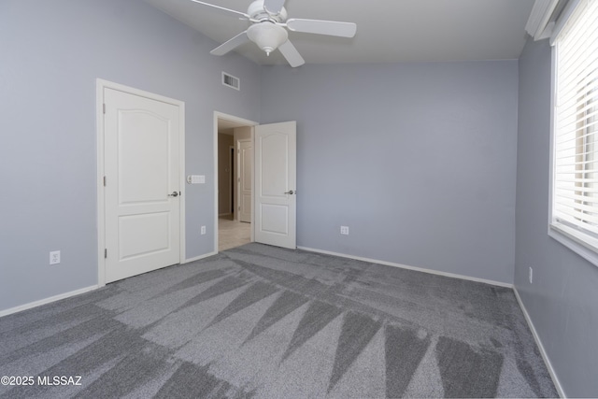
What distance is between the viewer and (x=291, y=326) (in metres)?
2.06

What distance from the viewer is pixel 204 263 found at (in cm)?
355

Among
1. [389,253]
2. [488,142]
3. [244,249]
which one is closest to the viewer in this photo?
[488,142]

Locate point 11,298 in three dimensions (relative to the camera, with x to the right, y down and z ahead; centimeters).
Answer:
(-240, 83, 220)

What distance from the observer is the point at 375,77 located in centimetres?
360

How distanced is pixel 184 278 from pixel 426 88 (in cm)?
371

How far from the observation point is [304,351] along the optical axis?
1.77 metres

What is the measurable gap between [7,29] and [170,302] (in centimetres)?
261

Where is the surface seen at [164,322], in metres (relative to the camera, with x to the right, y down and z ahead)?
(-1.06, 0.98, 2.09)

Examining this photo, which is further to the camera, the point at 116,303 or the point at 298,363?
the point at 116,303

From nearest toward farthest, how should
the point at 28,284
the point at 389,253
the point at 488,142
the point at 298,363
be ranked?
1. the point at 298,363
2. the point at 28,284
3. the point at 488,142
4. the point at 389,253

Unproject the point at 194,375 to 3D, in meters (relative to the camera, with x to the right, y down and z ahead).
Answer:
(-0.61, 1.03, 1.54)

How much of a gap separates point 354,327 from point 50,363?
2018 millimetres

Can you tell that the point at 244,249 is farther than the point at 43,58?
Yes

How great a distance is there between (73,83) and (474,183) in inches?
170

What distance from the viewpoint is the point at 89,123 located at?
2.60m

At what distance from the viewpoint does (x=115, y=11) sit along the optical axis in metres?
2.73

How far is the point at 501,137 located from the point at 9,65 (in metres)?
4.69

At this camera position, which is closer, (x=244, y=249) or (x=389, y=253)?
(x=389, y=253)

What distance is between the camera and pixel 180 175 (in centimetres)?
345

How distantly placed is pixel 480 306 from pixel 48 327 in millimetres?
3639

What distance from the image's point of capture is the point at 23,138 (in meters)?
2.21

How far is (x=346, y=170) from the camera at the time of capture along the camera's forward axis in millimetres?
3904
